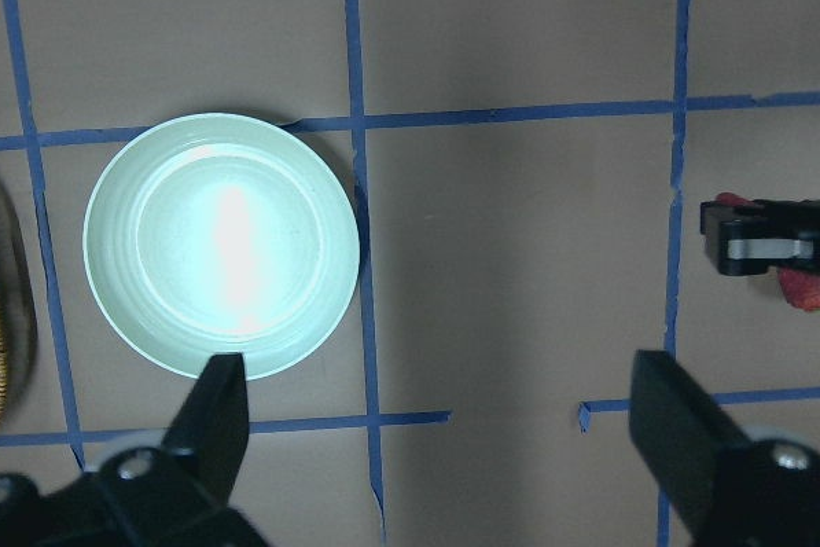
Current distance from fingertips to the plate @ [220, 243]? 350 millimeters.
